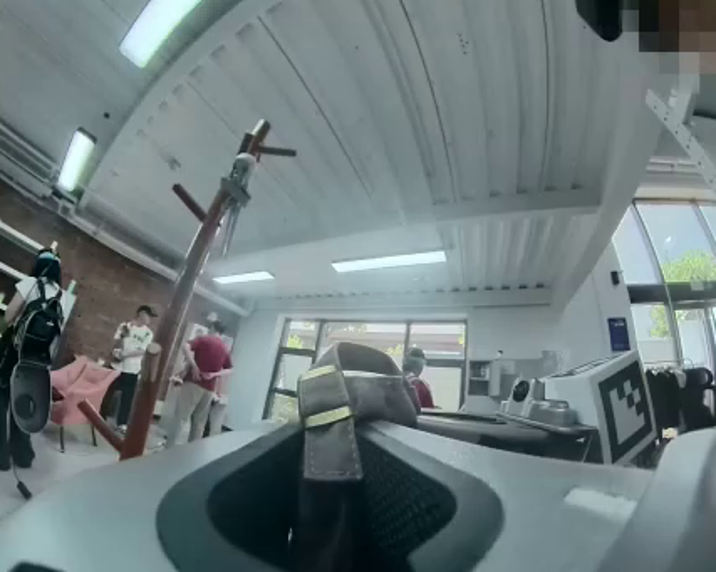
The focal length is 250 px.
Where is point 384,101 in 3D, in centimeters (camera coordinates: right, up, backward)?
(19.8, 120.0, -145.2)

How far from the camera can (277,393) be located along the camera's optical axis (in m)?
4.334

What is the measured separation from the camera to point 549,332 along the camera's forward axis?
3.094 meters

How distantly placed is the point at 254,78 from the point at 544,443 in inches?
80.39

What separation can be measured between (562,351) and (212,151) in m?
4.652

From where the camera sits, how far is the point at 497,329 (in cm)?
338.3

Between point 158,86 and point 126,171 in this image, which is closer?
point 158,86

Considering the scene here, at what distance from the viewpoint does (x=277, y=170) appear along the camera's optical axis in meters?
2.055

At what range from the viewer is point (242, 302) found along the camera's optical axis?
15.892 ft

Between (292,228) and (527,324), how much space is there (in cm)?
339.3

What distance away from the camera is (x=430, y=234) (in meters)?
2.599

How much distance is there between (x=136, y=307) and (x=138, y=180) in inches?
86.95

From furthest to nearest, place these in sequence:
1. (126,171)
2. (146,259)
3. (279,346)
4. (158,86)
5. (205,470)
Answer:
(279,346), (146,259), (126,171), (158,86), (205,470)

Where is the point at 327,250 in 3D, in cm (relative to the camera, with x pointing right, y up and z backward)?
(-37.6, 44.6, -314.6)

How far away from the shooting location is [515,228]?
2399 millimetres

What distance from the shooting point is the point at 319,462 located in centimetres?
8.7

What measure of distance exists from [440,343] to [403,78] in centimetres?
334.9

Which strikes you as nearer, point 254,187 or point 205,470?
point 205,470

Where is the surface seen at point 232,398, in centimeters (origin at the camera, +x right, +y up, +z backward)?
(-243.9, -223.0, -434.2)

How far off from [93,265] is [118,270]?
0.416m

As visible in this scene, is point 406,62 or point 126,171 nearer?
point 406,62

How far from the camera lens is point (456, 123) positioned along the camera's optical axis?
153.8cm

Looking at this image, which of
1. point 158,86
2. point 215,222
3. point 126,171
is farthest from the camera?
point 126,171
